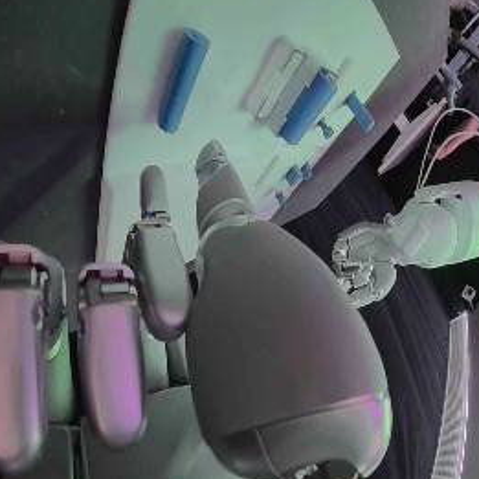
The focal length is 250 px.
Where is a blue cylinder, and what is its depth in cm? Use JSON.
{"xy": [193, 48], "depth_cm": 10.9}
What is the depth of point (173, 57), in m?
0.122
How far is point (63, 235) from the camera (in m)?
0.186
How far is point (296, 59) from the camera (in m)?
0.155
